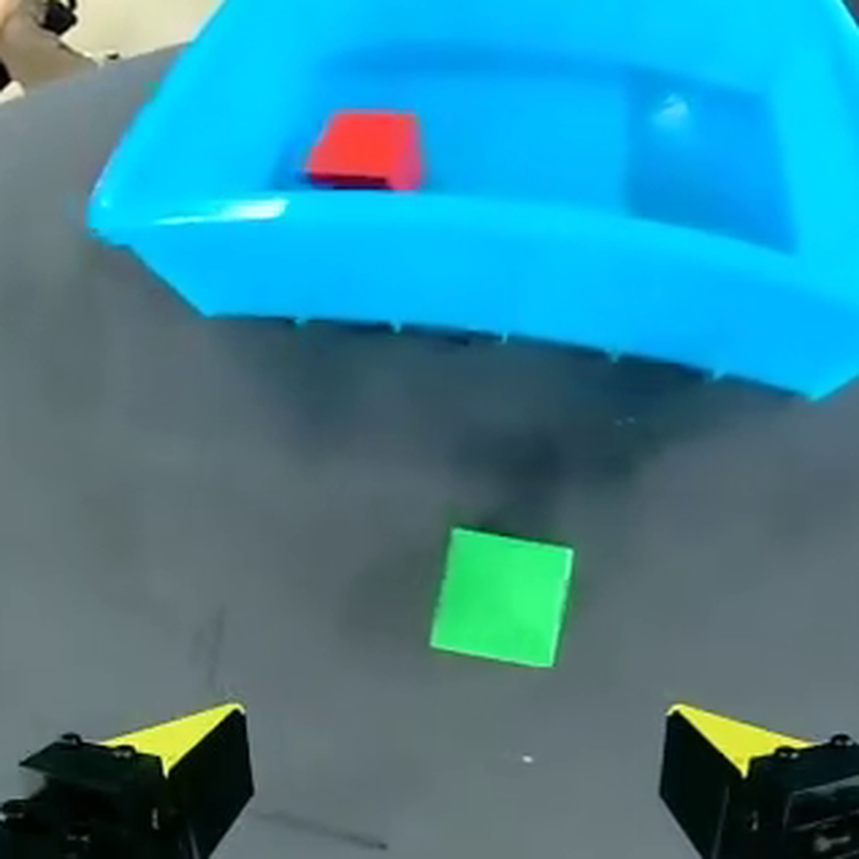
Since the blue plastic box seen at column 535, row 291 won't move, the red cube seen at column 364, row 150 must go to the right in the image to meet it.
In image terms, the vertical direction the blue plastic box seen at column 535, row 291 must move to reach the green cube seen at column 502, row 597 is down.
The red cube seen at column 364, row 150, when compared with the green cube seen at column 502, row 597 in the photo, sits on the left.
